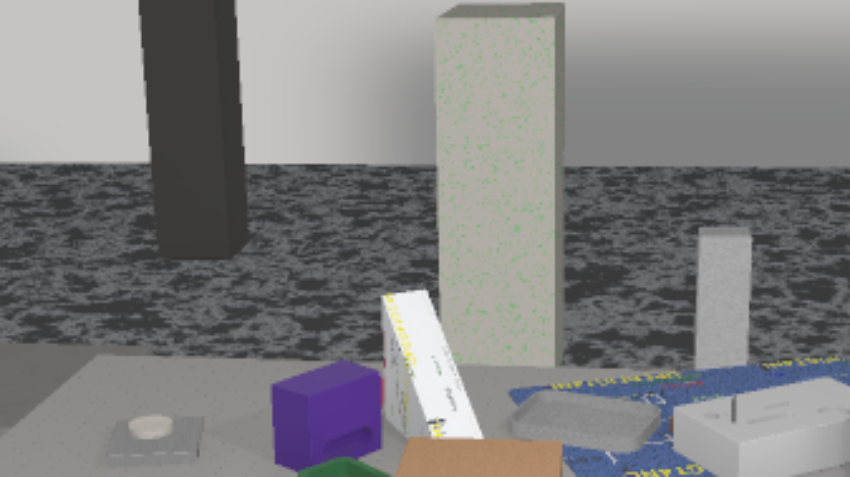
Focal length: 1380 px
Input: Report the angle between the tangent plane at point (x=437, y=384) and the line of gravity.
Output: 51 degrees
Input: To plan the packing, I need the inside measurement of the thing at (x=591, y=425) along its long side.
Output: 121 millimetres
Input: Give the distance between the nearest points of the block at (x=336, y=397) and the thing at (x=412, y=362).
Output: 28 millimetres
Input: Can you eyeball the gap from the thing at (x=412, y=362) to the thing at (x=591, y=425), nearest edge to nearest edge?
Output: 42 millimetres
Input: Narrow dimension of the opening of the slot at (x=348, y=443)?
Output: 18 millimetres
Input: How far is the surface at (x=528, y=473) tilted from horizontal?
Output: 0 degrees
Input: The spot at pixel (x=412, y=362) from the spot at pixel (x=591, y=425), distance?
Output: 177 millimetres
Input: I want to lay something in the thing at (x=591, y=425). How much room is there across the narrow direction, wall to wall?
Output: 90 millimetres
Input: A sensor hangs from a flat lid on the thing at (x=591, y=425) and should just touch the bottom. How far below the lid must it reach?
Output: 12 millimetres
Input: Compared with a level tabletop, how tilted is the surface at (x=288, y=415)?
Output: 90 degrees
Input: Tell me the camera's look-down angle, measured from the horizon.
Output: 14 degrees
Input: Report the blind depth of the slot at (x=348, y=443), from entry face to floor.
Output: 14 millimetres
